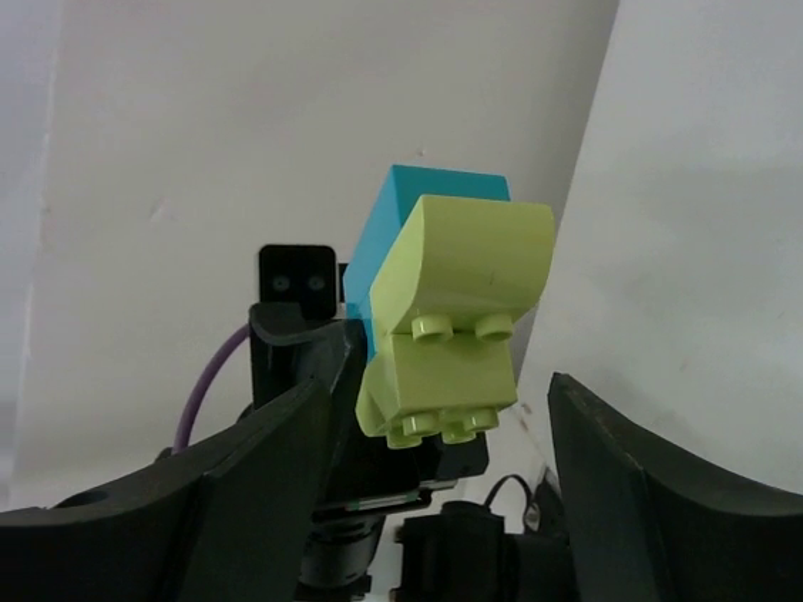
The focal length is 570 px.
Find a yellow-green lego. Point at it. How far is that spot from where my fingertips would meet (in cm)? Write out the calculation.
Where the fingertips would meet: at (438, 387), depth ≈ 14.9 cm
Yellow-green lego: at (466, 266), depth ≈ 12.6 cm
Forward = object depth - fingertip depth = 12.6 - 14.9 = -2.3 cm
Right of the fingertips ≈ 0.7 cm
Down from the fingertips ≈ -3.0 cm
Distance = √(forward² + right² + down²) = √((-2.3)² + 0.7² + (-3.0)²) = 3.8 cm
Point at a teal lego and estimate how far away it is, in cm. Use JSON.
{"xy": [362, 268], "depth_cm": 16.8}
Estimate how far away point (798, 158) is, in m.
0.32
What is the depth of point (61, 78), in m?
0.55
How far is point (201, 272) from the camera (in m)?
0.63
